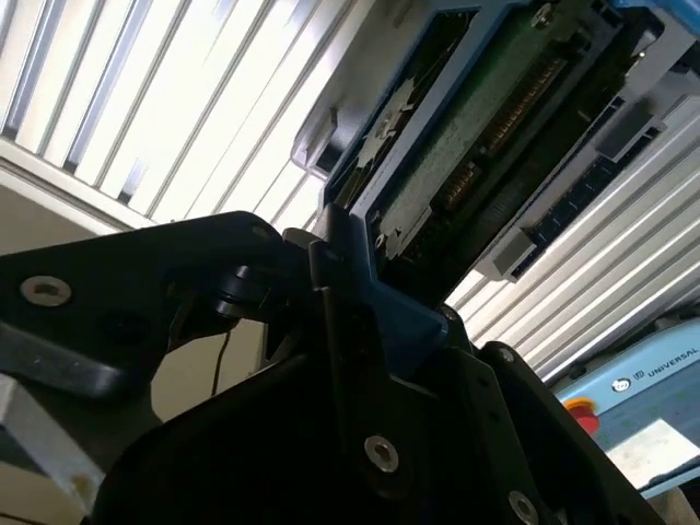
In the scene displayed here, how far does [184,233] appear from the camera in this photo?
9.4 cm

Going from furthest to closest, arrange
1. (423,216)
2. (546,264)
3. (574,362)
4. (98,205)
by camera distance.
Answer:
(574,362), (546,264), (98,205), (423,216)

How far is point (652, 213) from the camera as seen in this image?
344mm

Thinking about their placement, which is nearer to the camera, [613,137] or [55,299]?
[55,299]

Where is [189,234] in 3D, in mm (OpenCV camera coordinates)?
(-35, -6, 95)

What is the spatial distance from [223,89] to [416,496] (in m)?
0.281

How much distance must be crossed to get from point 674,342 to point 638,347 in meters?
0.028

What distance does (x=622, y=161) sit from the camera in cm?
29.0

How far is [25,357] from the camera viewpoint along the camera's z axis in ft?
0.200

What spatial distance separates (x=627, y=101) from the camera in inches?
11.23

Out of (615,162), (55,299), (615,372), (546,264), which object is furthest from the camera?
(615,372)

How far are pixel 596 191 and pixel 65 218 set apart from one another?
0.393 meters

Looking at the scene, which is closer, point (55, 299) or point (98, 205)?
point (55, 299)

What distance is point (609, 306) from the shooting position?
0.395 m

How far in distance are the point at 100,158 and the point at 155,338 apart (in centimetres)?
28.7

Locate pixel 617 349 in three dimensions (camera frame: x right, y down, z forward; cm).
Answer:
(25.9, 8.5, 41.4)

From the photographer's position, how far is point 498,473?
7.0 cm

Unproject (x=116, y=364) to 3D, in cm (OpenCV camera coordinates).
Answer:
(-3.5, 1.5, 6.4)

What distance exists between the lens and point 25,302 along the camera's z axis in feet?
0.211

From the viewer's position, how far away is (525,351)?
1.366 feet

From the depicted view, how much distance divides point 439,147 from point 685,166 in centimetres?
30.3

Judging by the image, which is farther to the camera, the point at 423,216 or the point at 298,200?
the point at 298,200
